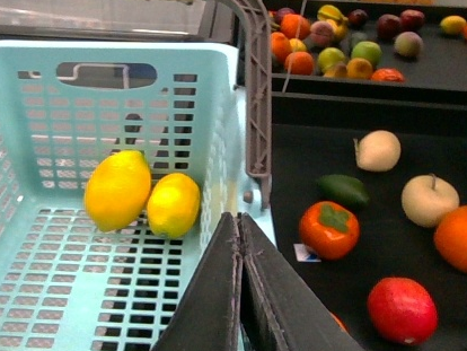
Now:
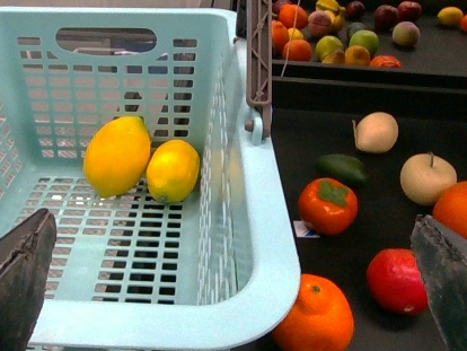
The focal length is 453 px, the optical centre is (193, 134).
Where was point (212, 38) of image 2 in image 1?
[213, 74]
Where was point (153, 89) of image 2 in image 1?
[154, 123]
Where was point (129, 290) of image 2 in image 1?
[128, 333]
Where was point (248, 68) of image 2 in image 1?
[247, 138]
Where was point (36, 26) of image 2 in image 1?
[36, 60]
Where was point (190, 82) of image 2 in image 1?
[190, 116]
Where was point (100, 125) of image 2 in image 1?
[101, 159]
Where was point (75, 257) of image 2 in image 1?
[75, 297]
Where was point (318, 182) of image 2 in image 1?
[319, 206]
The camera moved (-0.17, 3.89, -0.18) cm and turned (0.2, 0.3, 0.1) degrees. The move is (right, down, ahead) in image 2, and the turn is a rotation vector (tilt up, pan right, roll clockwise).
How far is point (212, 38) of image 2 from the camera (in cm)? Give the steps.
Match in image 1: (213, 74)
Lens distortion: small
Corrected for the turn = (213, 74) rotated by (-0.2, -0.3, -0.1) degrees = (211, 76)
Parallax in y = 76 - 38 = 38 px
Pixels from centre = 76 - 134 = -58 px
Depth = (focal length * move down - pixels from centre * move ahead) / parallax = (453 * 3.89 - (-58) * (-0.18)) / 38 = (1762.17 - 10.44) / 38 = 1751.73 / 38 = 46.1 cm
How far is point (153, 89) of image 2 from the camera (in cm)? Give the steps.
Match in image 1: (154, 123)
Lens distortion: small
Corrected for the turn = (154, 123) rotated by (-0.2, -0.3, -0.1) degrees = (152, 125)
Parallax in y = 125 - 89 = 36 px
Pixels from centre = 125 - 134 = -9 px
Depth = (focal length * move down - pixels from centre * move ahead) / parallax = (453 * 3.89 - (-9) * (-0.18)) / 36 = (1762.17 - 1.62) / 36 = 1760.55 / 36 = 48.9 cm
